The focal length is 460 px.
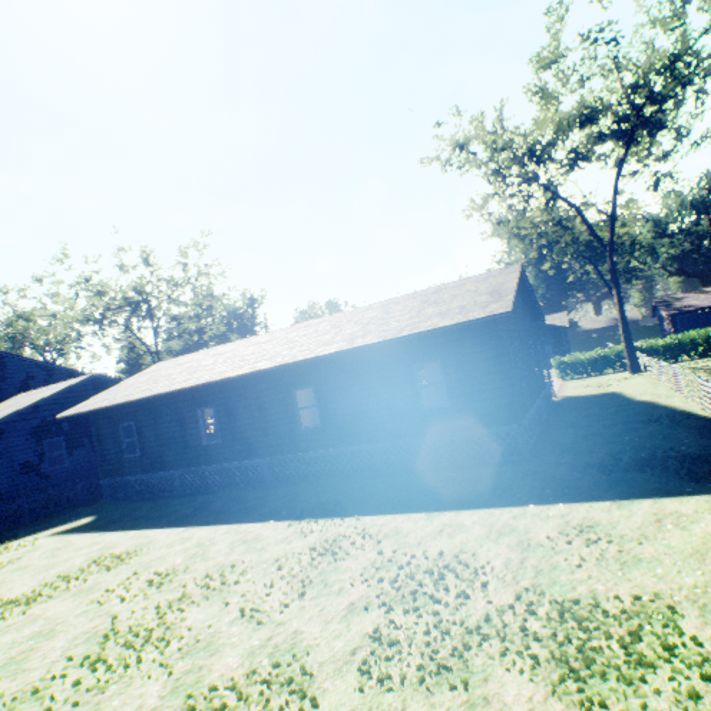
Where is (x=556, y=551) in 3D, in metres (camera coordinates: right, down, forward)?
(3.34, 3.24, 7.52)

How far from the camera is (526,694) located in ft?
15.3

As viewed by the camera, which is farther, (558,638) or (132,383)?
(132,383)

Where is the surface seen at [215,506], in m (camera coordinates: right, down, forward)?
(-4.96, 5.40, 16.72)

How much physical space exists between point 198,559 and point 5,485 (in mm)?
17391

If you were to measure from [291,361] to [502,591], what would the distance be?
1088 cm

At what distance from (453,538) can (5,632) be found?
29.4ft

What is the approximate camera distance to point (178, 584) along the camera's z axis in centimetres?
993

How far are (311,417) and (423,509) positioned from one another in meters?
19.2

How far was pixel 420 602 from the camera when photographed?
675 cm

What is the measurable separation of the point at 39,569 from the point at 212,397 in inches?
318

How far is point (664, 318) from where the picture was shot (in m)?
57.2

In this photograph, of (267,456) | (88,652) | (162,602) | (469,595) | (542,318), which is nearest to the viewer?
(469,595)

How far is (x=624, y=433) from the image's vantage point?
47.6 ft

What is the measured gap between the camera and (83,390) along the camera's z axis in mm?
26729

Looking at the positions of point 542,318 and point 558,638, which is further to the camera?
point 542,318

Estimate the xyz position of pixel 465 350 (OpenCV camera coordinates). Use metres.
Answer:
(3.56, -0.16, 14.68)

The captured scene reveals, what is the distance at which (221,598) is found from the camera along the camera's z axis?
8706 mm

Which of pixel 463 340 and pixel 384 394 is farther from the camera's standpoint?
pixel 384 394

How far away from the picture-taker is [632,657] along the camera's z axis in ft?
15.8

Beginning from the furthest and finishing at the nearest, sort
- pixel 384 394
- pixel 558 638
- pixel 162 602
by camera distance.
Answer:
pixel 384 394, pixel 162 602, pixel 558 638

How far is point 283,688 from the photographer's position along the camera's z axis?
5628 millimetres

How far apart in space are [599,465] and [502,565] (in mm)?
5778
